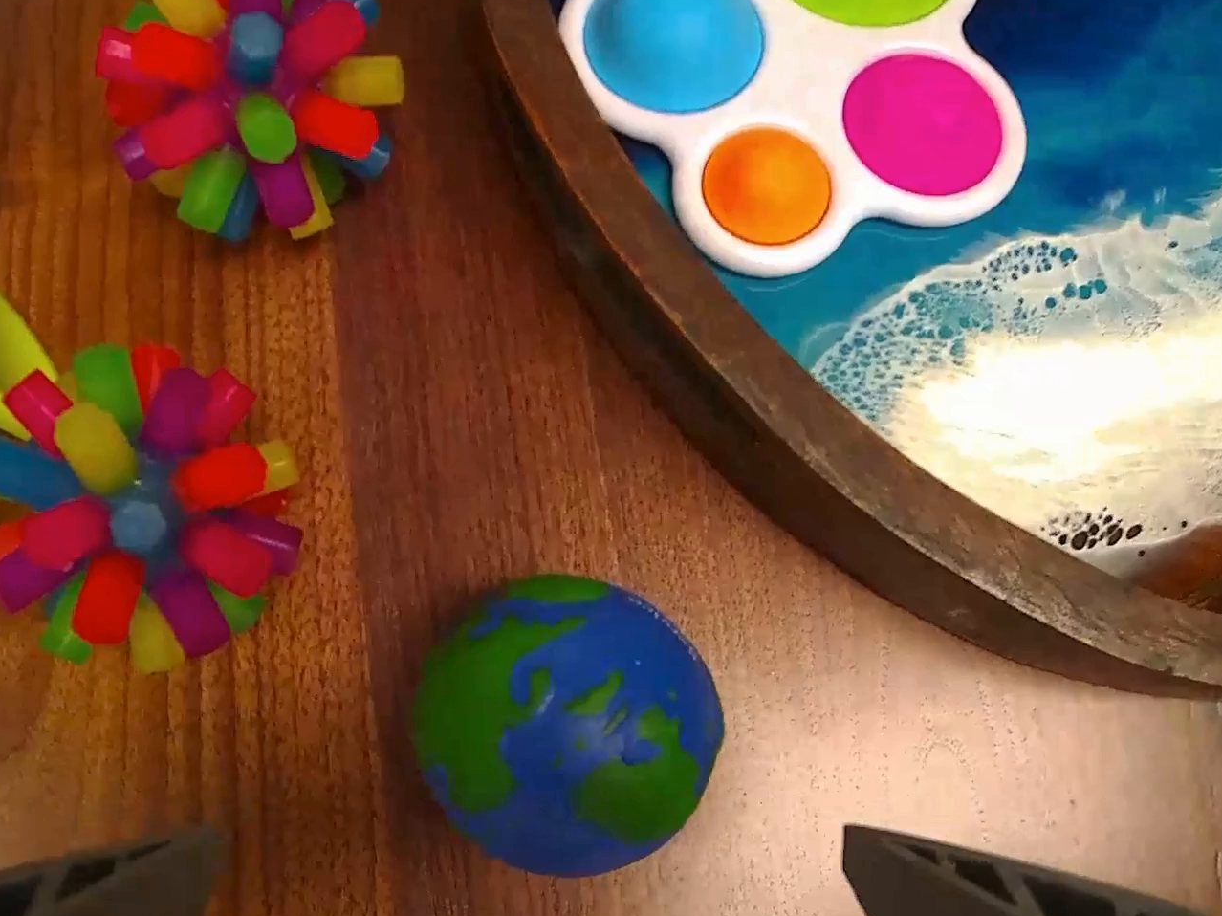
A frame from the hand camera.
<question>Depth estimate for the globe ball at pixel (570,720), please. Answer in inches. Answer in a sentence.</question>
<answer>In camera coordinates, the globe ball at pixel (570,720) has a depth of 7 inches.</answer>
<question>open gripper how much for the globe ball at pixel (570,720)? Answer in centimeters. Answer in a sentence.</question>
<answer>The globe ball at pixel (570,720) is roughly 6 centimeters across.</answer>
